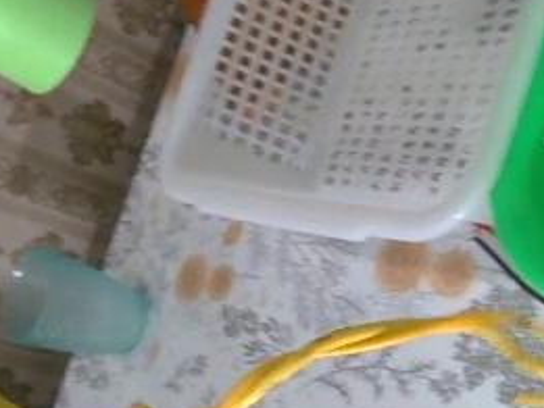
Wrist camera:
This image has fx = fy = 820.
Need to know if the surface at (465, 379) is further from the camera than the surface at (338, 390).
nope
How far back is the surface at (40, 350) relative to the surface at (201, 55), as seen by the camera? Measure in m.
It's 0.278 m farther away.
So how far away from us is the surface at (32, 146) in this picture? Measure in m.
Roughly 0.797 m.
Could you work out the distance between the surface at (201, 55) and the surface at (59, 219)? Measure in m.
Just about 0.343 m.
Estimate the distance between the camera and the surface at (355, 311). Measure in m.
Maybe 0.505 m.
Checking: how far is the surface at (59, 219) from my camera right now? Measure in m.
0.821 m, roughly.
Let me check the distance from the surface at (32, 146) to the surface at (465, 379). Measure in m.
Approximately 0.519 m.
